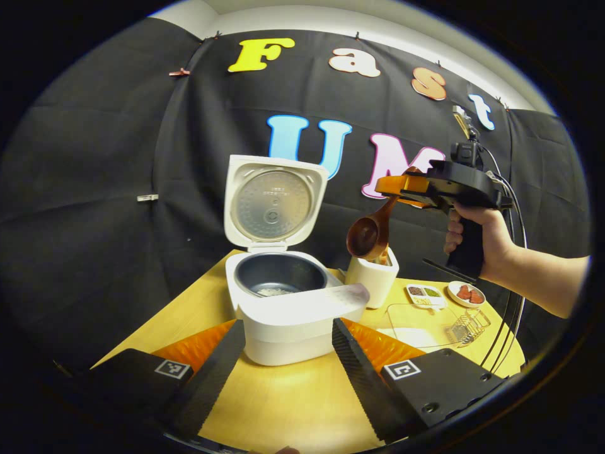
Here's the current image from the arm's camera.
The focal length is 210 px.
Prompt: Find the distance between the rice cooker at 285,315 and the camera. In inches, please. Roughly is fine.
Response: 10 inches.

